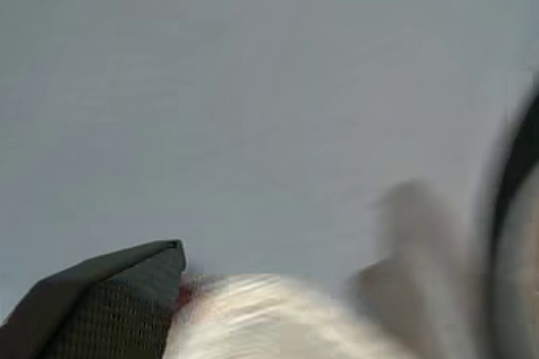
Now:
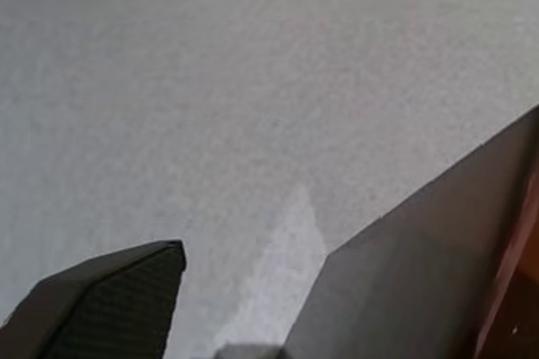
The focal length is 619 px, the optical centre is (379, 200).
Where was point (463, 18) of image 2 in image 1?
[217, 142]
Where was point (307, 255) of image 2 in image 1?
out of view
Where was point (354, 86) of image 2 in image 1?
[87, 198]
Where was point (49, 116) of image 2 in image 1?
out of view
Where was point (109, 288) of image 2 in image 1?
on the gripper
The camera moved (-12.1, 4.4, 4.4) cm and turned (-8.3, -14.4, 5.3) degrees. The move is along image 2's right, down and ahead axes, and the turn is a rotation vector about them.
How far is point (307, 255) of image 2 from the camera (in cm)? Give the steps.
Same point in image 1: out of view, so can't triangulate
Depth by eye ≈ 59.9 cm
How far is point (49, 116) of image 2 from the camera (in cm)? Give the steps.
Same point in image 1: out of view, so can't triangulate
Depth by eye ≈ 59.5 cm
